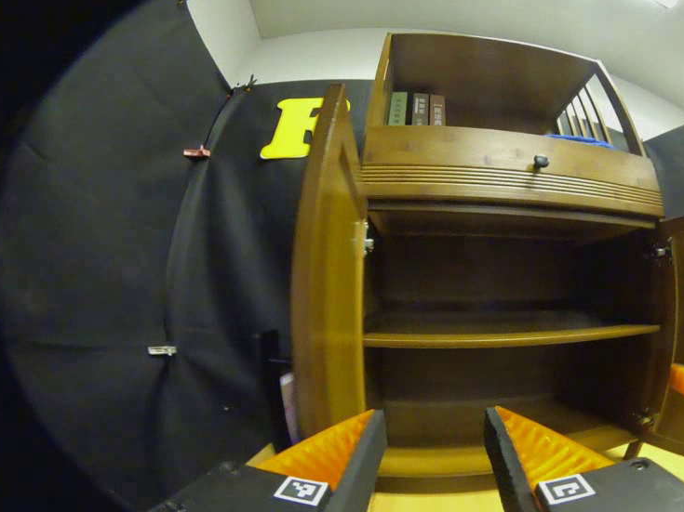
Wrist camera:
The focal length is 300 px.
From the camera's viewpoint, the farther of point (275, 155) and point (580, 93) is point (275, 155).
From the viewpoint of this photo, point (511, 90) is 67.1 centimeters away.
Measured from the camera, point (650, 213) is 31.3 centimeters away.
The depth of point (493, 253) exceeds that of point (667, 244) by 42.9 centimeters.
